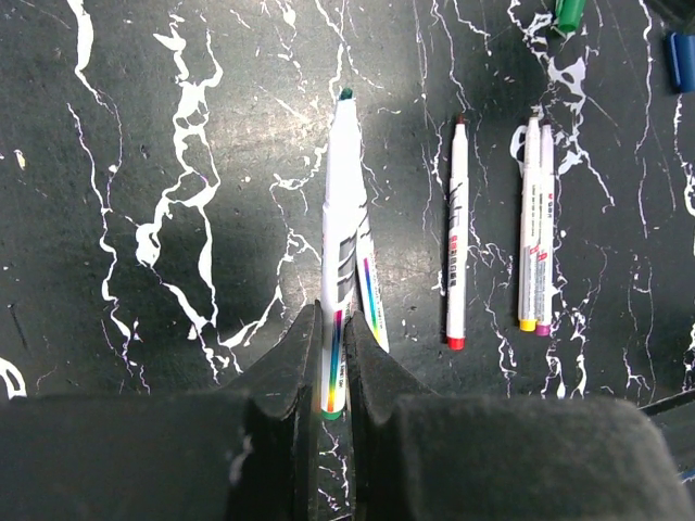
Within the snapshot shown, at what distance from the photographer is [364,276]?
0.228 m

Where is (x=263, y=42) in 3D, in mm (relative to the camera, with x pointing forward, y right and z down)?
(205, -37, -107)

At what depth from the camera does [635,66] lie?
0.873 feet

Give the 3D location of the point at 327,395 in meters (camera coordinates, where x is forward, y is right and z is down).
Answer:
(0.110, -0.003, 0.034)

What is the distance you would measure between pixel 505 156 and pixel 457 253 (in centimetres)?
6.6

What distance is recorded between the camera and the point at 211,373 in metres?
0.222

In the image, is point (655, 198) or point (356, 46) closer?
point (356, 46)

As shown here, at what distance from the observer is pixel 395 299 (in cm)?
24.5

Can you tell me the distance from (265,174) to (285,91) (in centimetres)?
4.2

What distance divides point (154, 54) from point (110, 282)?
108 millimetres

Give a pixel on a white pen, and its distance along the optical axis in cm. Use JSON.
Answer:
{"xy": [341, 206], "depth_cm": 11.9}

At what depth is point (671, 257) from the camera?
0.983 ft

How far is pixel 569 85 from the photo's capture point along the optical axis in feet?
0.837

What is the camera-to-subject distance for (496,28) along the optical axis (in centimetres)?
23.7

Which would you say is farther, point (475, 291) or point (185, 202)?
point (475, 291)

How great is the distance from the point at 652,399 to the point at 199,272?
1.102 ft

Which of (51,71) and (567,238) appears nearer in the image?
(51,71)

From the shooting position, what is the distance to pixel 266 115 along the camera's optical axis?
210mm
